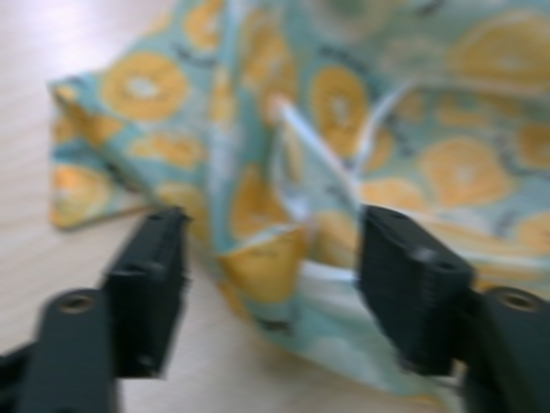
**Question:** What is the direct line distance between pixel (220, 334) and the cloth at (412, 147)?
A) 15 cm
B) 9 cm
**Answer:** A

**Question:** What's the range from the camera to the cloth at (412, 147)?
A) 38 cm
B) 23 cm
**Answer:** B

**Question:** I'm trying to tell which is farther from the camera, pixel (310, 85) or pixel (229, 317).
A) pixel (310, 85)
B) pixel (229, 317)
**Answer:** A

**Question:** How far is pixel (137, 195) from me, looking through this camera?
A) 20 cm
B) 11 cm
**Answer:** A

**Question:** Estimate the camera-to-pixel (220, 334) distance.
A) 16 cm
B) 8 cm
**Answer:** A

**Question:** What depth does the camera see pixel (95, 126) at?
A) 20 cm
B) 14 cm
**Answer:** A

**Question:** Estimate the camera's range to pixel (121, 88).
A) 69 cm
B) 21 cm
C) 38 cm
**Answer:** B

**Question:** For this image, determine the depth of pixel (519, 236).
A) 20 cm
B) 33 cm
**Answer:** A

